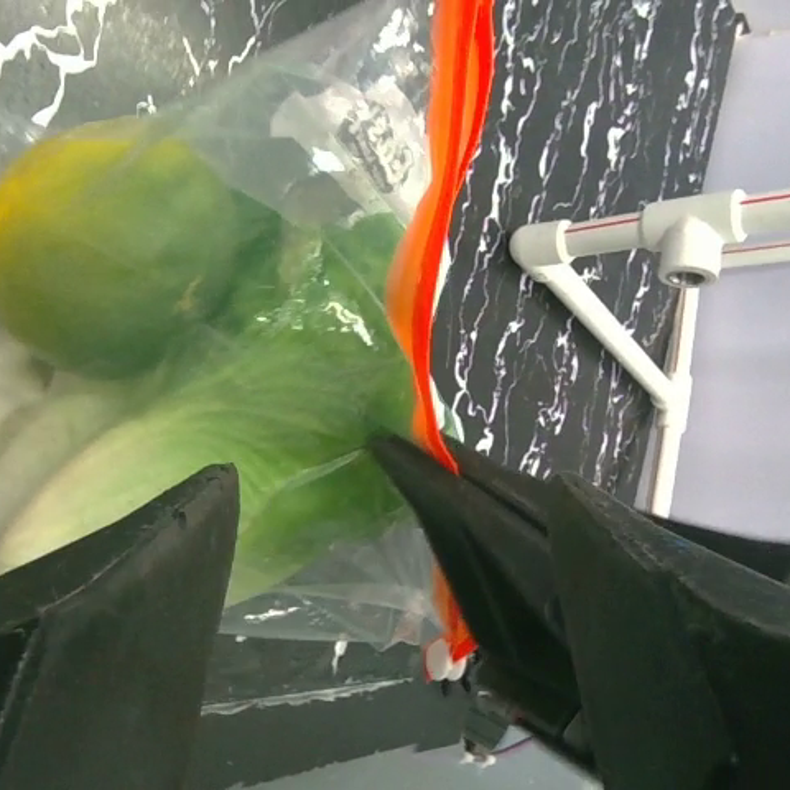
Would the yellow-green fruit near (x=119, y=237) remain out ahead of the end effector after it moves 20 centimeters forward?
No.

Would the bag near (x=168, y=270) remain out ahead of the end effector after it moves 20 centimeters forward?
No.

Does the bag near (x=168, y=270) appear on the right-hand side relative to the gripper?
No.

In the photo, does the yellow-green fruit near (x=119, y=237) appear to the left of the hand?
Yes.

